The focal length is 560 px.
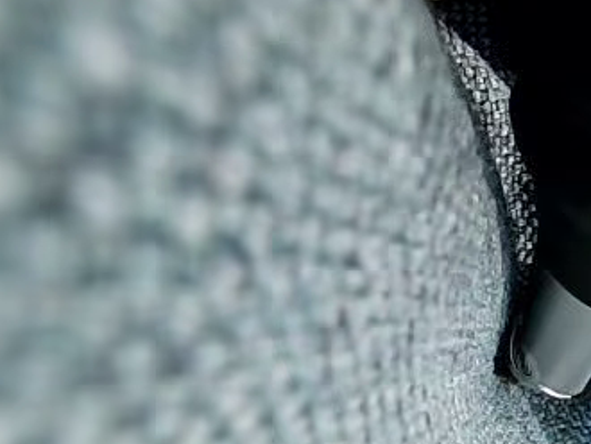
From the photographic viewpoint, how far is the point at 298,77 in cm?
4.7

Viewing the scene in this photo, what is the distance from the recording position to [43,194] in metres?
0.040

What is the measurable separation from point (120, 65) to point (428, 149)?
3.1cm

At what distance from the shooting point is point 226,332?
4.4cm

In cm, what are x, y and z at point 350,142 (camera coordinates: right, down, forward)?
(0.5, -0.7, 5.1)

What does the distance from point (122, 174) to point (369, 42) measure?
2.4 centimetres

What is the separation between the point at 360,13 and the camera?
0.166 ft

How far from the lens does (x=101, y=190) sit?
4.1 cm

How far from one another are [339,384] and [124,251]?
0.074 ft

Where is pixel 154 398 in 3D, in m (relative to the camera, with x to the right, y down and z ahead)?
(-0.010, 0.013, 0.041)

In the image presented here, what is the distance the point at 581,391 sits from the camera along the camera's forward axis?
79 mm

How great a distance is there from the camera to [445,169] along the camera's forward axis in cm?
6.1

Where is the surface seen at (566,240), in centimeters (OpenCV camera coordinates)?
(3.4, 0.2, 6.6)

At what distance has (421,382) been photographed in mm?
60

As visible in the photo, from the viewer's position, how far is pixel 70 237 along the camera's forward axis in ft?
0.133

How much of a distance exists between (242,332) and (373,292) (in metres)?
0.015

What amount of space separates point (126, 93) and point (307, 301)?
0.021 m
